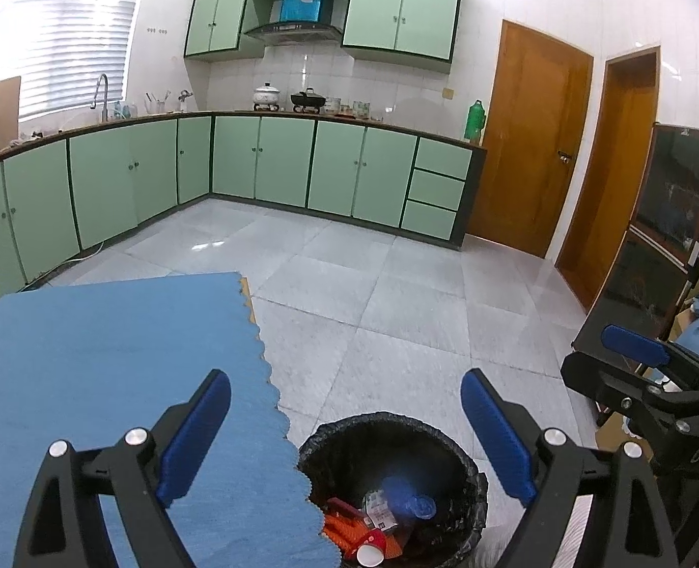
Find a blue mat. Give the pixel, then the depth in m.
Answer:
(90, 365), 0.282 m

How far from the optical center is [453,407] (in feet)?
3.134

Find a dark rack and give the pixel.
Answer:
(660, 243)

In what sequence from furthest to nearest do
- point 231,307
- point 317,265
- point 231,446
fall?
point 317,265 → point 231,307 → point 231,446

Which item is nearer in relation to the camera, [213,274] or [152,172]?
[213,274]

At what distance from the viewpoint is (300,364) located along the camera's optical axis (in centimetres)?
104.0

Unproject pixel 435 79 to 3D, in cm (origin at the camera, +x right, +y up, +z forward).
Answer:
(69.9, 166.5, 208.3)

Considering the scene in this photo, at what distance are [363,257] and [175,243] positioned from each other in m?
1.162

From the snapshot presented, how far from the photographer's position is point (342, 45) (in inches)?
69.81

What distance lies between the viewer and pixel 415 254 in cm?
200.7

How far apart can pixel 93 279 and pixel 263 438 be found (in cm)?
160.5

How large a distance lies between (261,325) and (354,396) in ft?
1.546

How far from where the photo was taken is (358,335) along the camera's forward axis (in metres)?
1.229

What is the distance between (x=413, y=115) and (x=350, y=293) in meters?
1.713

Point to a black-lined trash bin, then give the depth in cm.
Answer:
[467,461], 47.2 cm

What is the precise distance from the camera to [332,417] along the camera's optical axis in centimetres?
86.8

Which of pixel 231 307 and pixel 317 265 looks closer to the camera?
pixel 231 307

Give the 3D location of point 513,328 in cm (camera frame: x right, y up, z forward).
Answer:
(83.2, -21.9, 142.3)

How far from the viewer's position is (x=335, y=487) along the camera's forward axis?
552 millimetres

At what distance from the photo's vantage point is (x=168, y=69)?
1931mm
